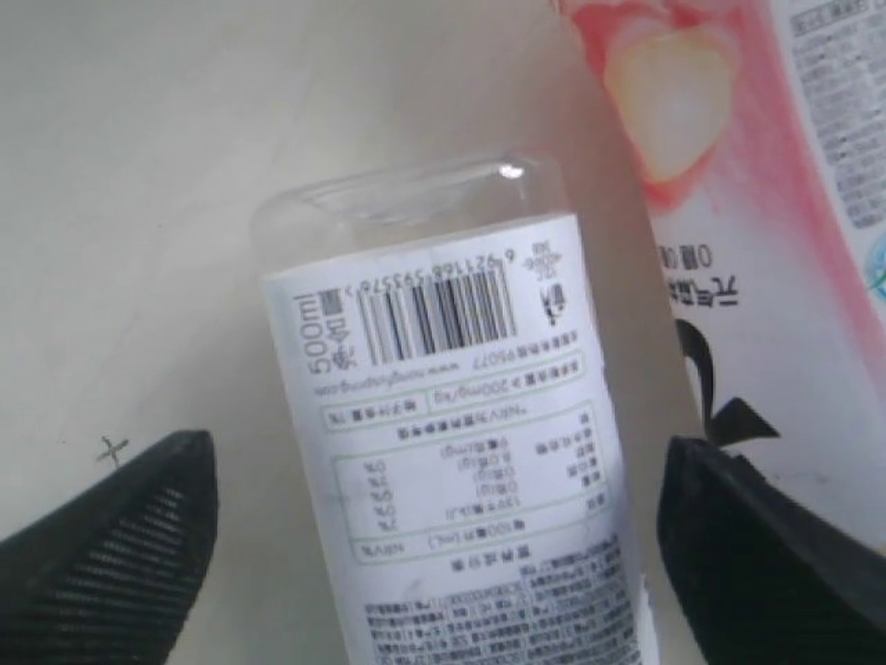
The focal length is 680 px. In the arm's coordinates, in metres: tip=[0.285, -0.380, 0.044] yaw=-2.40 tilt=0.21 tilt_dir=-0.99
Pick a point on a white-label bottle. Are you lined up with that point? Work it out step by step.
White-label bottle: pixel (471, 459)
Where the gripper would land: (450, 483)
Gap right in the image ≈ 0.003 m
Gap up in the image ≈ 0.005 m
Image right, in the arm's axes = (cos(yaw), sin(yaw)) = (cos(-2.40), sin(-2.40)) = (-0.737, -0.675)
Image up, in the arm's axes = (-sin(yaw), cos(yaw)) = (0.675, -0.737)
Move = gap right · image right + gap up · image up = 0.003 · (-0.737, -0.675) + 0.005 · (0.675, -0.737) = (0.001, -0.006) m
Goal = tip + move = (0.285, -0.380) + (0.001, -0.006) = (0.286, -0.386) m
Length of the move = √(0.001² + (-0.006)²) = 0.006 m
Lined up (within 0.02 m)? 0.006 < 0.02, so yes
